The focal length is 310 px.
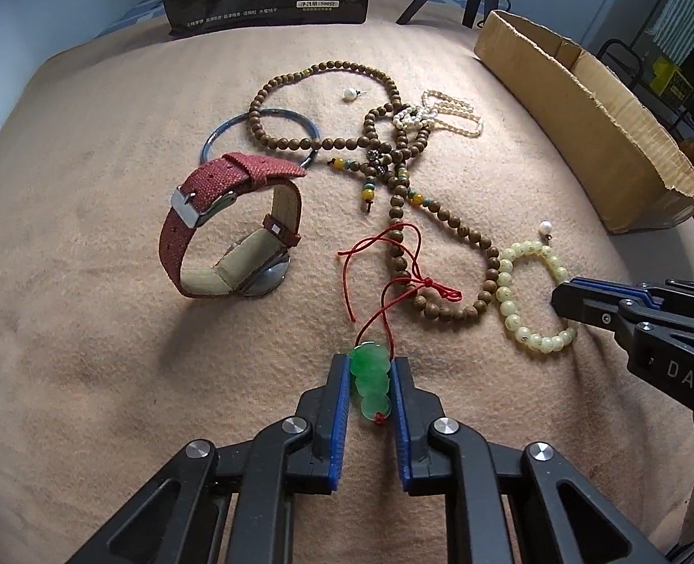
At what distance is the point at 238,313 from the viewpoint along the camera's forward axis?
0.414 feet

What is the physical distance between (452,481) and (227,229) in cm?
13.7

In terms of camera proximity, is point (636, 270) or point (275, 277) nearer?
point (275, 277)

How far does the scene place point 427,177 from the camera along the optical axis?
0.544 feet

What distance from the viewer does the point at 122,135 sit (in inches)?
6.55

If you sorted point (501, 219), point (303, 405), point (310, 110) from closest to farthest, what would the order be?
point (303, 405) → point (501, 219) → point (310, 110)

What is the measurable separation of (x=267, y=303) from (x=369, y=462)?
0.08 m

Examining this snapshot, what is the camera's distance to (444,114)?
0.645ft

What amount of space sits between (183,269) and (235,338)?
38 mm

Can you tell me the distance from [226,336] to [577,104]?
0.864 ft

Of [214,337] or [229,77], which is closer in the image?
[214,337]

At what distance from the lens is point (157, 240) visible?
13.7 cm

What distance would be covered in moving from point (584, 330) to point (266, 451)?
0.551ft

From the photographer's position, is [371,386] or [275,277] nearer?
[371,386]

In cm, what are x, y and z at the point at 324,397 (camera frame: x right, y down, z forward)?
(-0.7, 3.4, 8.9)

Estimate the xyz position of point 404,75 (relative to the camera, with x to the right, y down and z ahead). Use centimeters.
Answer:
(4.5, -17.1, 21.6)

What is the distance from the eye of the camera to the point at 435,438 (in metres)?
0.07

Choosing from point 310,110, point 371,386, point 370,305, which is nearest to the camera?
point 371,386

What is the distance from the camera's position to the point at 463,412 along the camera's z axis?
117 millimetres

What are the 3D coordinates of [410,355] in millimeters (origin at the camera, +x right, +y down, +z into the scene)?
(26, 30, 125)

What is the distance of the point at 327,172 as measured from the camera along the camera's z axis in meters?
0.16

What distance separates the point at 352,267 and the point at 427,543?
0.416 ft

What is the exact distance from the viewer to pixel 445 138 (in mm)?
184
